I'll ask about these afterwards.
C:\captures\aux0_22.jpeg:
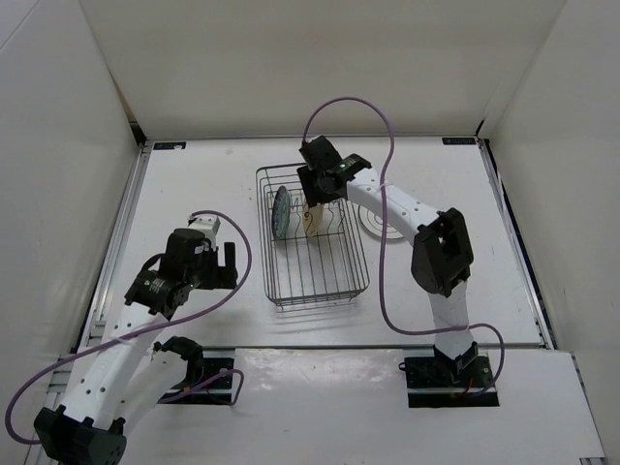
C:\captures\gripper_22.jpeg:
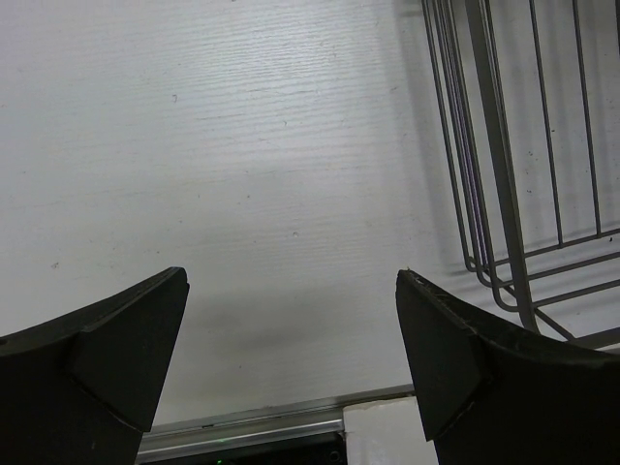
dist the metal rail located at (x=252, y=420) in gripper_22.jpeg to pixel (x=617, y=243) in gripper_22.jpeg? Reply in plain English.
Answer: That's roughly 323 mm.
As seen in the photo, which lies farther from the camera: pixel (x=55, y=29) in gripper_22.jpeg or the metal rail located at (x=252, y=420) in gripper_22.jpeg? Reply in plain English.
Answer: The metal rail located at (x=252, y=420) in gripper_22.jpeg is more distant.
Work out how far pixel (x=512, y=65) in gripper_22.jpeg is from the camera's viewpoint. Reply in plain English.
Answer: Maybe 270 mm.
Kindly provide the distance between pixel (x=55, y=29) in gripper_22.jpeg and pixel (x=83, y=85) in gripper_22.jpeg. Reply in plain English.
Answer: 37 mm or so.
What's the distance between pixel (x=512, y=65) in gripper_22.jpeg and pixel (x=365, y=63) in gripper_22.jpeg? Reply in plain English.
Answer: ~108 mm
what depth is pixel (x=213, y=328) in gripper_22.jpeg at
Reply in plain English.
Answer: I'd say 282 mm.
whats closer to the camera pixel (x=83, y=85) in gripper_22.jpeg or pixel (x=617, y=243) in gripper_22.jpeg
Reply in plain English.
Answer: Pixel (x=83, y=85) in gripper_22.jpeg is closer to the camera.
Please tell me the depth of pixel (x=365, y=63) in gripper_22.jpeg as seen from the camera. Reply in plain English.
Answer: Around 261 mm.
